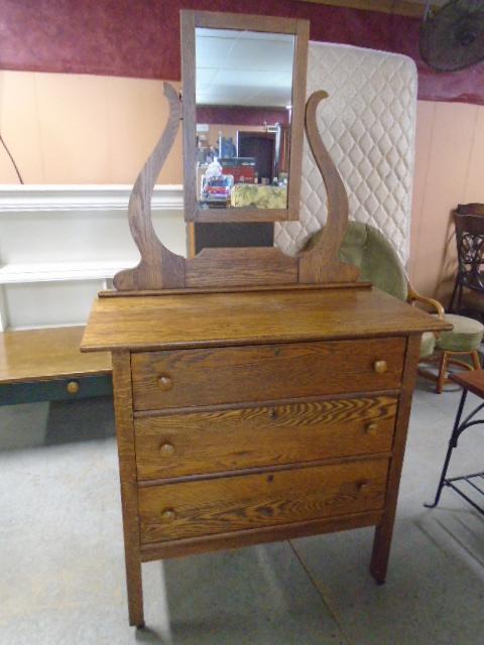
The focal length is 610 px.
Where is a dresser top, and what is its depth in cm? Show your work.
Location: (247, 317)
Endpoints: (87, 327), (450, 327)
Span in pixels = 450 − 87 = 363 px
Physical span ≈ 95.7 cm
Distance = focal length × physical span ÷ span in pixels = 610 × 95.7 ÷ 363 = 160.8 cm
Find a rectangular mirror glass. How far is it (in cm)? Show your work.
Location: (242, 116)
Endpoints: (240, 15), (242, 219)
Span in pixels = √((242 − 240)² + (219 − 15)²) = 204 px
Physical span ≈ 59.2 cm
Distance = focal length × physical span ÷ span in pixels = 610 × 59.2 ÷ 204 = 177.0 cm
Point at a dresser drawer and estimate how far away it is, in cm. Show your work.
Location: (264, 372)
Endpoints: (133, 382), (401, 362)
Span in pixels = √((401 − 133)² + (382 − 362)²) = 269 px
Physical span ≈ 68.4 cm
Distance = focal length × physical span ÷ span in pixels = 610 × 68.4 ÷ 269 = 155.1 cm
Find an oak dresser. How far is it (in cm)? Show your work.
Location: (253, 364)
Endpoints: (238, 16), (258, 540)
Span in pixels = √((258 − 238)² + (540 − 16)²) = 524 px
Physical span ≈ 141.2 cm
Distance = focal length × physical span ÷ span in pixels = 610 × 141.2 ÷ 524 = 164.4 cm
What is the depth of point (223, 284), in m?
1.805
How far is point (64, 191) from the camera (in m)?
2.567
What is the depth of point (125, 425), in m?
1.496
